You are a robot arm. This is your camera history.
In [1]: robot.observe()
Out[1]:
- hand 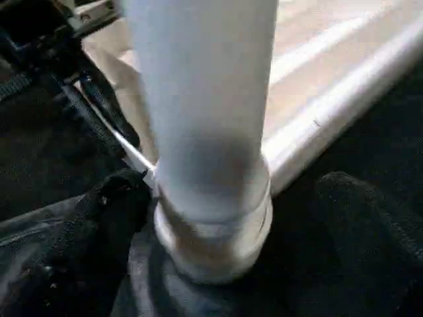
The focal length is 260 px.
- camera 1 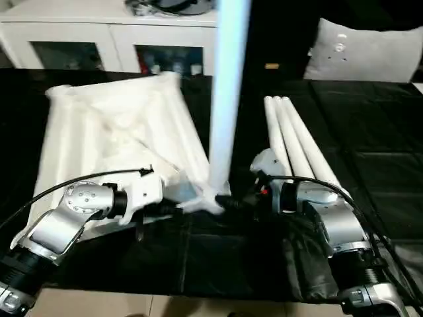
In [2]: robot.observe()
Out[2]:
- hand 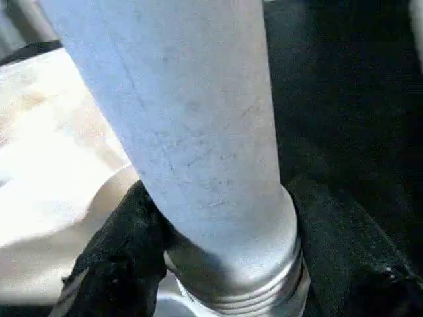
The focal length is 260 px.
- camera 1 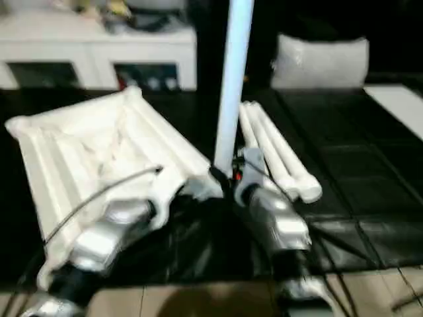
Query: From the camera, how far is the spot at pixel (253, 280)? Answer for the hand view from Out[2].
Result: approx. 8.6 cm
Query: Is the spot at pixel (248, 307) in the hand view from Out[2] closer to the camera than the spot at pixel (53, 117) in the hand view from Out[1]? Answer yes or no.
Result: yes
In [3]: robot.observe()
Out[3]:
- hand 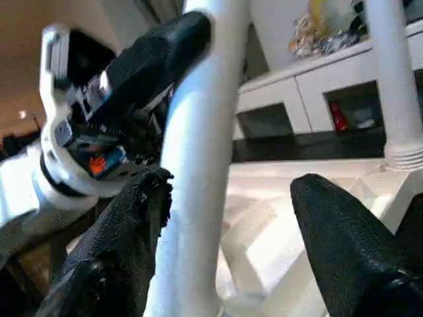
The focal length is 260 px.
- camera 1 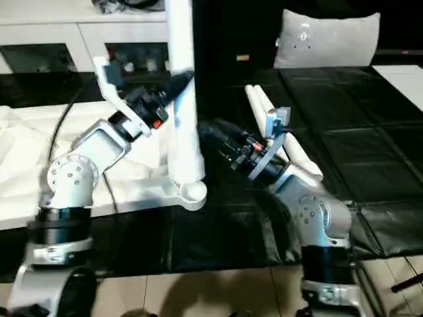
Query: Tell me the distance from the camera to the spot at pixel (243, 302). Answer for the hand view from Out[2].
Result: approx. 8.8 cm
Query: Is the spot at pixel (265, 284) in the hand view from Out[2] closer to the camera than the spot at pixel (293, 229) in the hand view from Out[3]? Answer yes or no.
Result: yes
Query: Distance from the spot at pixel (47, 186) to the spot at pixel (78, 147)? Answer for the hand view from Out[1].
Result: approx. 4.3 cm
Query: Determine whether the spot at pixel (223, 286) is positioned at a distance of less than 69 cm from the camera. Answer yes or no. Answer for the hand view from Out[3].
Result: yes
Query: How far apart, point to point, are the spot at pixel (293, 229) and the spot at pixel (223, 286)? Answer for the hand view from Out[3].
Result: approx. 13.1 cm
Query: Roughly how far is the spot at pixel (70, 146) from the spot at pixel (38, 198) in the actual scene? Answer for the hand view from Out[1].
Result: approx. 5.5 cm
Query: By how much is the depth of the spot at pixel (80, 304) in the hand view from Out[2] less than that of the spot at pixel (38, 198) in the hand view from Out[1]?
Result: 13.8 cm
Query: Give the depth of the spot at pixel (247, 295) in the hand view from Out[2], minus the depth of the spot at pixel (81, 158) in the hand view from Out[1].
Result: -13.5 cm
